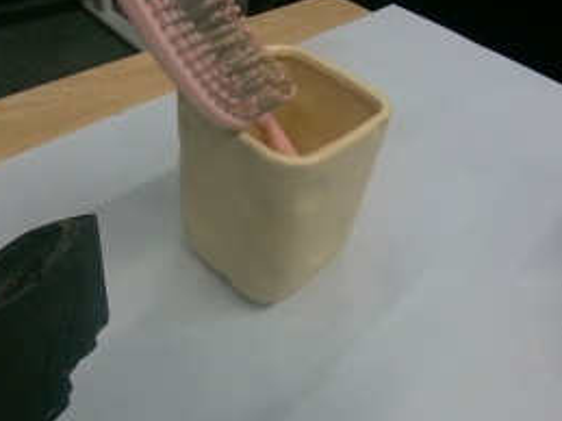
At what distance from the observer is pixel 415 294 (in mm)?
288

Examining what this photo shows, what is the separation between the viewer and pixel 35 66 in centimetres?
147.0

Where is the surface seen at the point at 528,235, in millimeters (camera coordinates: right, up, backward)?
(181, -18, -338)

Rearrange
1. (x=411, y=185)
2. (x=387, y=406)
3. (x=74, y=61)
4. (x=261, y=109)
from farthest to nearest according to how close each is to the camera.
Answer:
(x=74, y=61) → (x=411, y=185) → (x=387, y=406) → (x=261, y=109)

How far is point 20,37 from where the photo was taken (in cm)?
156.2

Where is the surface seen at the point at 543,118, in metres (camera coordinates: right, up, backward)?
(0.257, 0.090, -0.453)

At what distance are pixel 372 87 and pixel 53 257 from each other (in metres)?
0.193

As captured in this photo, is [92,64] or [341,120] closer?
[341,120]

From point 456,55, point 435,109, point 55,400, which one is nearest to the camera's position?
point 55,400

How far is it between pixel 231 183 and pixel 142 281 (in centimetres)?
9.4

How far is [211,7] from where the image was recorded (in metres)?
0.164

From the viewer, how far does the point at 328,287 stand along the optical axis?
283mm

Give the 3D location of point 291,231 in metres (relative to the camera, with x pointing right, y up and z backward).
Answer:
(0.005, -0.010, -0.217)

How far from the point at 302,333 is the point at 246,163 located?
0.358ft

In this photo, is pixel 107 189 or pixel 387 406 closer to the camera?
pixel 387 406

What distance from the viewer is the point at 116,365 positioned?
234 mm

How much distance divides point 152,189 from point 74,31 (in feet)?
5.152

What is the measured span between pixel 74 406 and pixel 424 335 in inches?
7.32

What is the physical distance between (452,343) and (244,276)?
0.126 m

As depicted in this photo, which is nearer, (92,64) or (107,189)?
(107,189)

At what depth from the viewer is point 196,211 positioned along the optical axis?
252 mm

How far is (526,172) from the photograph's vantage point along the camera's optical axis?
0.389 metres

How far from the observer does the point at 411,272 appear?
0.982 ft
